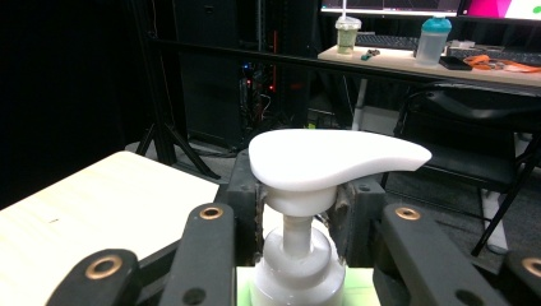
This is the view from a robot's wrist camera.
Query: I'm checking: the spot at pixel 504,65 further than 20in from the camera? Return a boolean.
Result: true
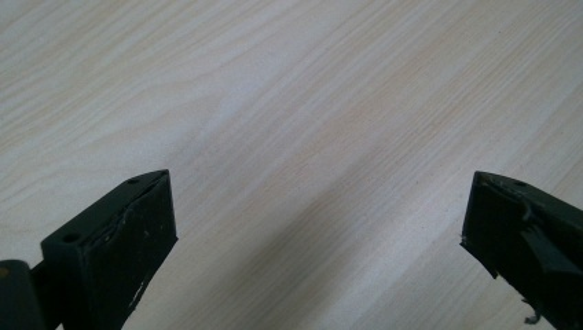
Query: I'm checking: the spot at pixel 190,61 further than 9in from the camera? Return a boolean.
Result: false
